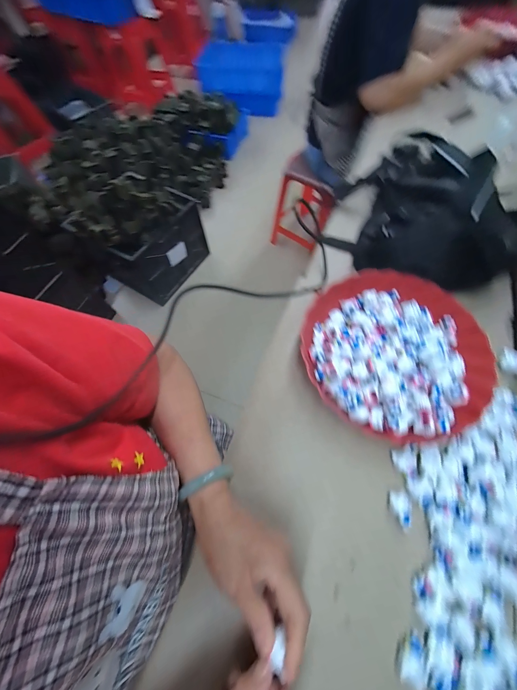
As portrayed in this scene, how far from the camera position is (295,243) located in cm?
146.4

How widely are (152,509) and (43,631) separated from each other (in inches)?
3.27

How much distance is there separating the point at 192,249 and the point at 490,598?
4.497 feet

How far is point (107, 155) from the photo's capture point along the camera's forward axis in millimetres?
1396

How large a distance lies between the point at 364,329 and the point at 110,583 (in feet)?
1.206

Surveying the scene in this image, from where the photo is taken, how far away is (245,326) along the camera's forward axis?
4.145ft

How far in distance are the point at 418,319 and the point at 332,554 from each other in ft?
1.057

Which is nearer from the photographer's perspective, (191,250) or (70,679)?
(70,679)

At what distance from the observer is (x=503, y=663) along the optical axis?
227 millimetres

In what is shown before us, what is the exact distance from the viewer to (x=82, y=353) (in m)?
0.195

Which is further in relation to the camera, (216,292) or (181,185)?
(181,185)

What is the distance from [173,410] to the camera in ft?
0.978

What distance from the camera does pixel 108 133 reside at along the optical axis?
152.5cm

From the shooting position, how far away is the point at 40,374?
153 mm

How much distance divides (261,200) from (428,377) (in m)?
1.752

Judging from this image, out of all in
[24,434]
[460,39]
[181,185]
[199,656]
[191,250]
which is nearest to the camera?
[24,434]

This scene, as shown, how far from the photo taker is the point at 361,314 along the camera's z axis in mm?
361

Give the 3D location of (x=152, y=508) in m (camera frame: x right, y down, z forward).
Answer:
(-0.094, 0.145, 0.217)

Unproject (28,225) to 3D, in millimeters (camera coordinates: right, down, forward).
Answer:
(-1011, -525, 1078)

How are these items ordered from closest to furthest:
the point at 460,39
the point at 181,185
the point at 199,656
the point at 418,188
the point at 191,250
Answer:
1. the point at 199,656
2. the point at 418,188
3. the point at 460,39
4. the point at 191,250
5. the point at 181,185

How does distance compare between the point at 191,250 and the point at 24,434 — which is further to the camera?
the point at 191,250

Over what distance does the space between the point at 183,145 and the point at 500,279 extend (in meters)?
2.044

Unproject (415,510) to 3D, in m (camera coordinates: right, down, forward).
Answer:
(0.186, 0.195, 0.289)
